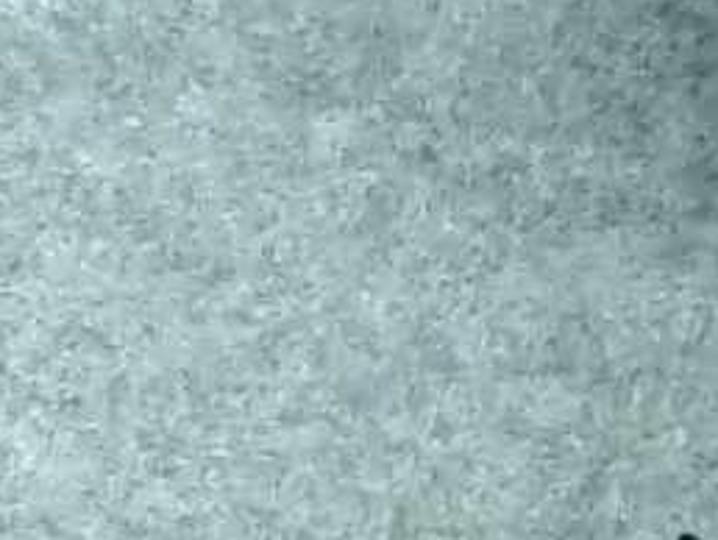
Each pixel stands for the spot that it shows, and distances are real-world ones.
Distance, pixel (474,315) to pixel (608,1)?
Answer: The distance is about 55 mm.
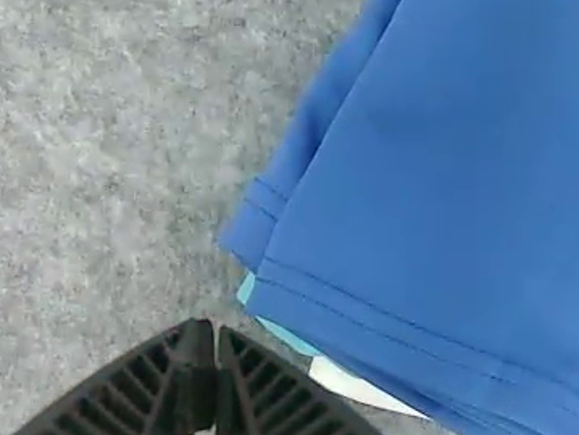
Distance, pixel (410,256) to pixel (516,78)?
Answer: The distance is about 67 mm.
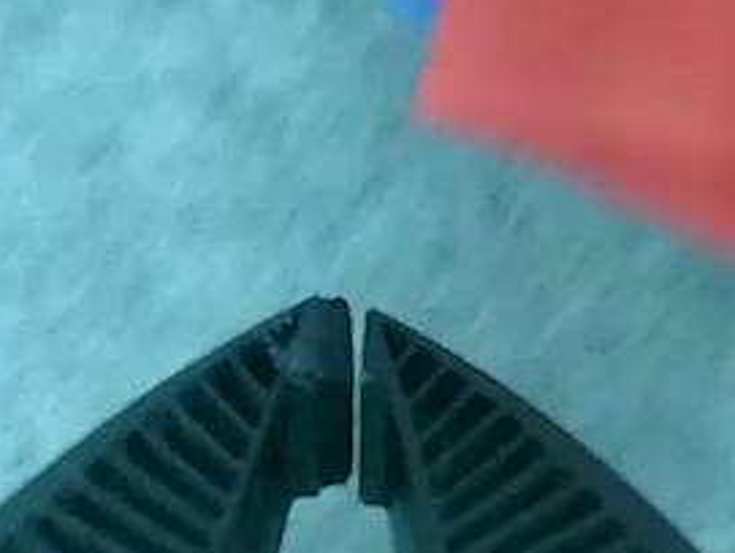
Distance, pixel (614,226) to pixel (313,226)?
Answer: The distance is about 65 mm.
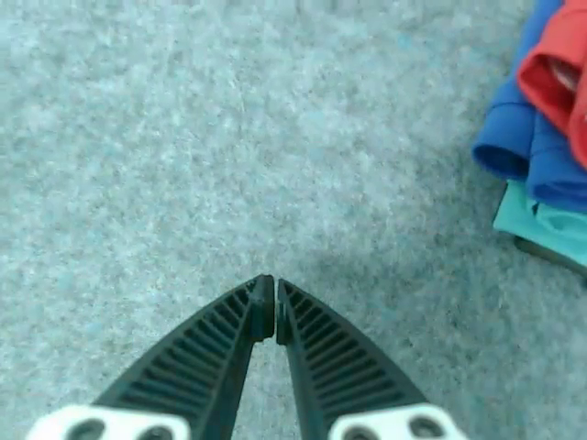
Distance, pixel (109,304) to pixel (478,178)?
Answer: The distance is about 156 mm.
